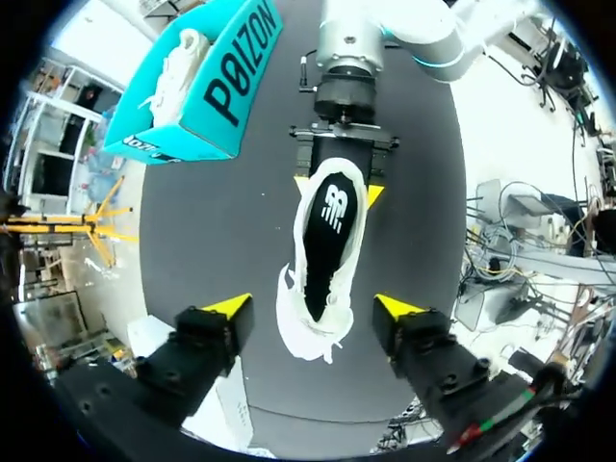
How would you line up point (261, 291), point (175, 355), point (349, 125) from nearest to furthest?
point (175, 355)
point (349, 125)
point (261, 291)

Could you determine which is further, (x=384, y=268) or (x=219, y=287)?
(x=219, y=287)

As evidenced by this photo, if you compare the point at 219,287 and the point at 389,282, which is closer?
the point at 389,282

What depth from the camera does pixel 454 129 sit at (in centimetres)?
27.6

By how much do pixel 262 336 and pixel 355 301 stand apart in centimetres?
18.4

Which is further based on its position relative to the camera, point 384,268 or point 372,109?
point 384,268

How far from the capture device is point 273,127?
325mm

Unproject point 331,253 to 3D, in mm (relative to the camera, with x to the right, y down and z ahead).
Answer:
(27, 35, 267)

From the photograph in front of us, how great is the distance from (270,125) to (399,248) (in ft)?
0.991

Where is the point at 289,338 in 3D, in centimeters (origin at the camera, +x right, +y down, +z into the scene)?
(-3.3, 16.9, 27.4)

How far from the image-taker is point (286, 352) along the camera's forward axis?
0.324 meters

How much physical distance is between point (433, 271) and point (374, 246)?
0.114 meters

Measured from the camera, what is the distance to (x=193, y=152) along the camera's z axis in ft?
0.945

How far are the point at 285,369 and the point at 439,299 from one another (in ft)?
1.033

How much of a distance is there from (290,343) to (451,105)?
522 millimetres

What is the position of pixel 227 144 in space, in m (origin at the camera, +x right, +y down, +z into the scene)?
(-0.136, -0.133, 0.291)

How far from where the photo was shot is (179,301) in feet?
1.182

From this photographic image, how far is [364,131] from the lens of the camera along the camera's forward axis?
0.762 feet

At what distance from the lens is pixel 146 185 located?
1.232ft

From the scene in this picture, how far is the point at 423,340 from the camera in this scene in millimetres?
61

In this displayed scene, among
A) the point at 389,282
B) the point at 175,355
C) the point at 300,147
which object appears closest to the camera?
the point at 175,355

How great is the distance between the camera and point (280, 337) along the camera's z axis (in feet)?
1.066

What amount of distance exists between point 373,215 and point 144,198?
51.9 cm
